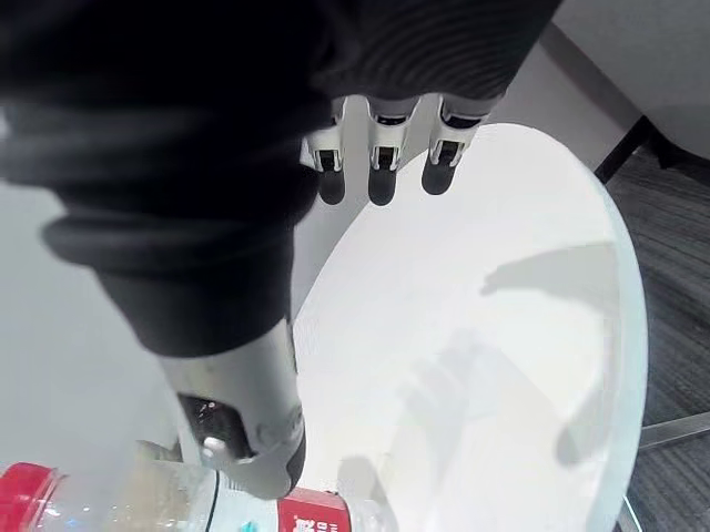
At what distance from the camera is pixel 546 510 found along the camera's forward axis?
0.497ft

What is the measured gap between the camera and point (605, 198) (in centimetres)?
20.8

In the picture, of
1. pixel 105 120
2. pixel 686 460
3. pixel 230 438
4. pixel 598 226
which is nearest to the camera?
pixel 105 120

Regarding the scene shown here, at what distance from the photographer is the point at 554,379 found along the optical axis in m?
0.179

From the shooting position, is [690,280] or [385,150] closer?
[385,150]

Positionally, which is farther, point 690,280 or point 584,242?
point 690,280

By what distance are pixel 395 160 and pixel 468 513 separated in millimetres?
196

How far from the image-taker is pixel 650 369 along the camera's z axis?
662 mm

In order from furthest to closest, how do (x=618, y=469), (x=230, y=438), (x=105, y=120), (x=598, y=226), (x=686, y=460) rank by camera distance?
1. (x=686, y=460)
2. (x=598, y=226)
3. (x=618, y=469)
4. (x=230, y=438)
5. (x=105, y=120)

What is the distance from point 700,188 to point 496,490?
3.179ft

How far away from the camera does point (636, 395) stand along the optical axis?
15.3 centimetres

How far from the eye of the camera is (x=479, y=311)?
0.252 m

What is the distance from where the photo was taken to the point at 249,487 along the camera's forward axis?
7.9cm

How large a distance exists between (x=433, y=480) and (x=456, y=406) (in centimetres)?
4.9

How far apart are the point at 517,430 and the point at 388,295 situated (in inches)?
9.05

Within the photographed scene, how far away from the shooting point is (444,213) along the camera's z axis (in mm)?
375

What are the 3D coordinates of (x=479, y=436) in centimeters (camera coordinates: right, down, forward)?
(8.1, 9.5, 20.2)

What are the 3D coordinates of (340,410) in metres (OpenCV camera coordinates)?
(-0.006, 0.147, 0.373)

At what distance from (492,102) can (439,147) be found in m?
0.057

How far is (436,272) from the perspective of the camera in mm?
333

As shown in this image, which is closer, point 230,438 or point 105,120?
point 105,120

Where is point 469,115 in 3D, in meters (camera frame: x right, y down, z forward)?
(0.042, -0.056, 0.115)

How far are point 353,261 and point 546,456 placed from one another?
0.418 metres
